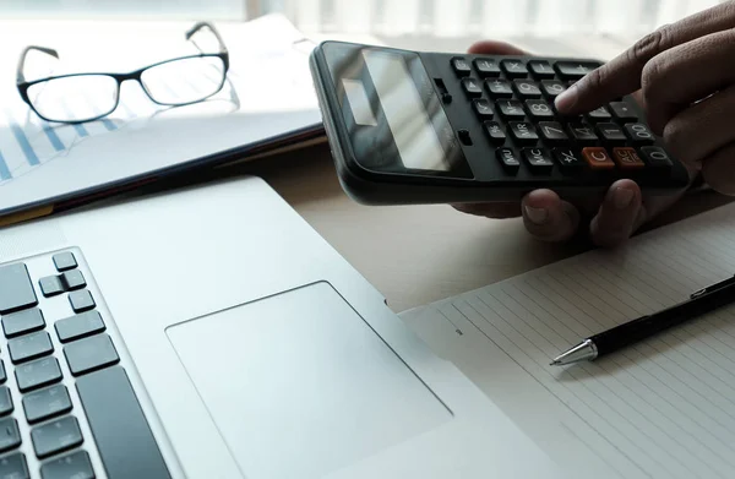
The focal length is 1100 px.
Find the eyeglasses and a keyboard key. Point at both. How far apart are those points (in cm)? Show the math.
Eyeglasses: at (108, 86), depth ~ 67.9 cm
Keyboard key: at (91, 354), depth ~ 43.6 cm
Gap across the image ~ 14.9 cm
Depth gap = 67.9 - 43.6 = 24.3 cm
Distance = sqrt(gap across the image**2 + depth gap**2) = sqrt(14.9**2 + 24.3**2) = 28.5 cm
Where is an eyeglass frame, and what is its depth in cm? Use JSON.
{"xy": [121, 76], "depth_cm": 64.4}
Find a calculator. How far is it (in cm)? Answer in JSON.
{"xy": [475, 129], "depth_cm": 53.2}
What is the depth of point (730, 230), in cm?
56.1
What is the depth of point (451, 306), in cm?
50.2
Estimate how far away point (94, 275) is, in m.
0.48
